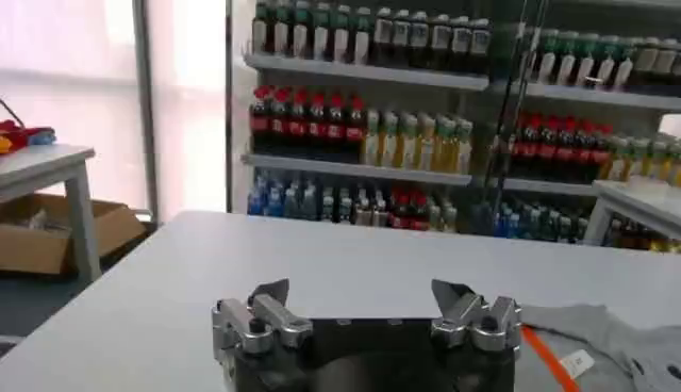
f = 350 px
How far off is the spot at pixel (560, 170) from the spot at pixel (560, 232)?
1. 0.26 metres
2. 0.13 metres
1.
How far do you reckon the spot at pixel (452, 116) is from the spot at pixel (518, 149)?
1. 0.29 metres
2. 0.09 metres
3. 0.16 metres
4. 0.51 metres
1.
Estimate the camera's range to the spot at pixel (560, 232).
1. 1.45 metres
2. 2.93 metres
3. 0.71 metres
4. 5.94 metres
1.
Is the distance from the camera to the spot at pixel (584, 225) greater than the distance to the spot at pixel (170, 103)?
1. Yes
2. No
2.
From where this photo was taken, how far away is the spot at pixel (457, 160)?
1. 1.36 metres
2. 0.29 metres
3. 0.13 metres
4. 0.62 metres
1.
